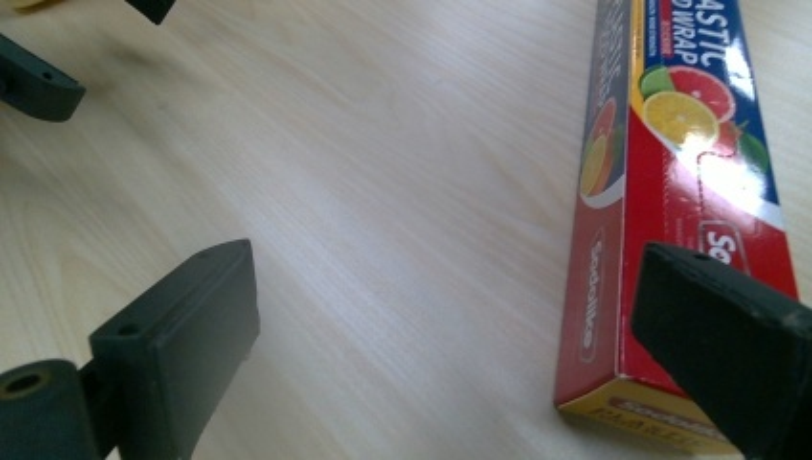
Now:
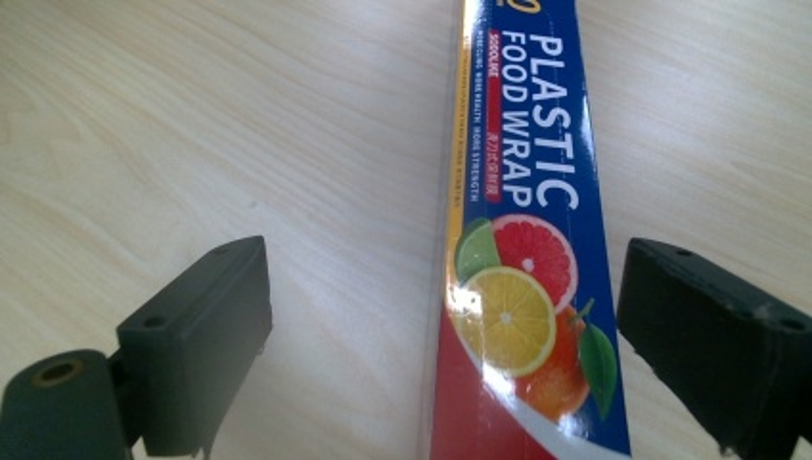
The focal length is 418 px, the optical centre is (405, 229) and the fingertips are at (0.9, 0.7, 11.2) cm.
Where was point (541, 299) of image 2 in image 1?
[707, 113]
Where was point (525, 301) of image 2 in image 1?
[695, 112]
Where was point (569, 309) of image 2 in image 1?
[729, 122]
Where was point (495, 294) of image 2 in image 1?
[671, 104]
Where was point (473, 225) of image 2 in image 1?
[652, 68]
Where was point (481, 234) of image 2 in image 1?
[659, 73]
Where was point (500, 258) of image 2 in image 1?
[674, 87]
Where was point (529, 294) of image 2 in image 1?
[698, 109]
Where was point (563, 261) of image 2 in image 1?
[724, 97]
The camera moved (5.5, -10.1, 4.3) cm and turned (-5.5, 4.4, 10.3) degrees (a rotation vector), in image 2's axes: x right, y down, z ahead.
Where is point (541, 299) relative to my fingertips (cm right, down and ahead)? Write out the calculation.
Same point in image 1: (707, 113)
Lens distortion: small
Without the rotation = (707, 113) rotated by (5.5, -4.4, -10.3) degrees = (642, 26)
Parallax in y = 26 - 299 = -273 px
Pixels from centre = 26 - 229 = -203 px
Depth = (focal length * move down - pixels from centre * move ahead) / parallax = (418 * (-10.1) - (-203) * 4.3) / (-273) = (-4221.8 - (-872.9)) / (-273) = -3348.9 / (-273) = 12.3 cm
Right of the camera = (x - centre x) * depth / focal length = (541 - 405) * 12.3 / 418 = 4.0 cm
Down from the camera = (y - centre y) * depth / focal length = (299 - 229) * 12.3 / 418 = 2.1 cm
Offset = (right, down, depth) - fingertips = (4.0, 2.1, 12.3) - (0.9, 0.7, 11.2) = (3.1, 1.4, 1.1) cm
Between the fingers? maybe
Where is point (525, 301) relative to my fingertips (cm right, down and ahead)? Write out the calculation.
Same point in image 1: (695, 112)
Lens distortion: small
Without the rotation = (695, 112) rotated by (5.5, -4.4, -10.3) degrees = (631, 27)
Parallax in y = 27 - 301 = -274 px
Pixels from centre = 27 - 229 = -202 px
Depth = (focal length * move down - pixels from centre * move ahead) / parallax = (418 * (-10.1) - (-202) * 4.3) / (-274) = (-4221.8 - (-868.6)) / (-274) = -3353.2 / (-274) = 12.2 cm
Right of the camera = (x - centre x) * depth / focal length = (525 - 405) * 12.2 / 418 = 3.5 cm
Down from the camera = (y - centre y) * depth / focal length = (301 - 229) * 12.2 / 418 = 2.1 cm
Offset = (right, down, depth) - fingertips = (3.5, 2.1, 12.2) - (0.9, 0.7, 11.2) = (2.6, 1.4, 1.0) cm
Between the fingers? maybe
